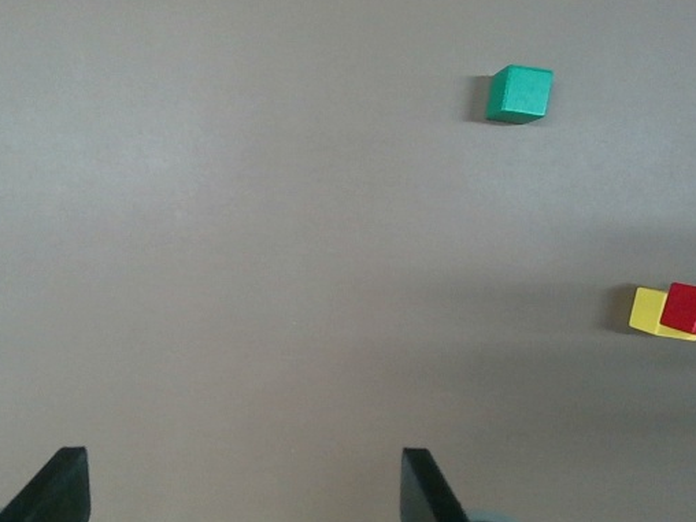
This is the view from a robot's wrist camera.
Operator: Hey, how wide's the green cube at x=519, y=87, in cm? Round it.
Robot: That'd be about 6 cm.
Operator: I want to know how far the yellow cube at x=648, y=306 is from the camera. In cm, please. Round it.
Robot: It's about 63 cm away.
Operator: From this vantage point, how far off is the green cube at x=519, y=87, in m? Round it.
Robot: That's 0.57 m.
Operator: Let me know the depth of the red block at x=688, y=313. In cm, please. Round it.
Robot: Depth: 56 cm.
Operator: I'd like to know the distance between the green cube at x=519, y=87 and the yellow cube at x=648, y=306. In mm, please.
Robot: Close to 305 mm.
